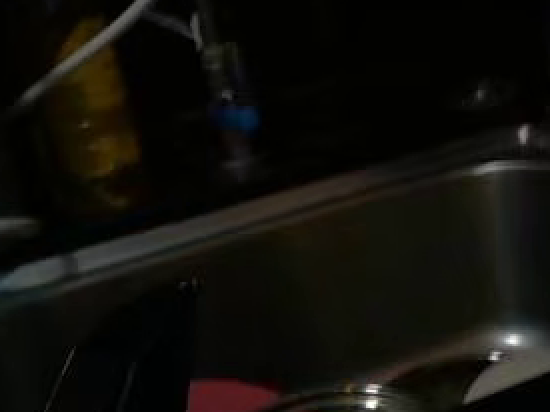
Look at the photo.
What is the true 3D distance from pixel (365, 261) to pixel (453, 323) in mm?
about 109 millimeters
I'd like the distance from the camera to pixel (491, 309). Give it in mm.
about 749 millimeters
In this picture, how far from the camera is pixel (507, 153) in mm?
about 749 millimeters
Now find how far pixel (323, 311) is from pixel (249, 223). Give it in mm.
about 103 millimeters
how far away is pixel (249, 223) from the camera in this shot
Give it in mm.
about 722 millimeters
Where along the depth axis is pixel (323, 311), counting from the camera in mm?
about 729 millimeters
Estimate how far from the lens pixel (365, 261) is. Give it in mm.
about 730 millimeters
